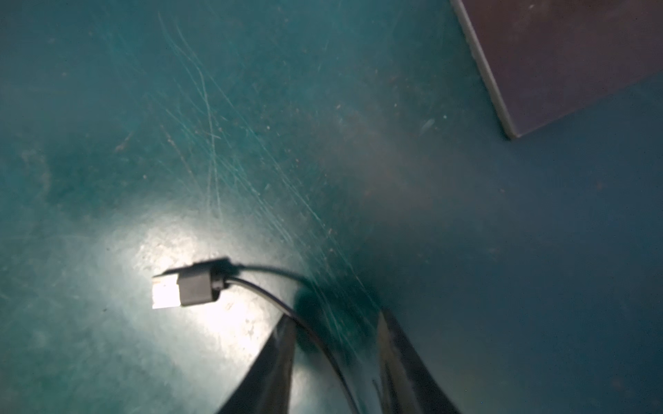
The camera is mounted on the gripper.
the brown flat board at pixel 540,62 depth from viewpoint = 9 cm
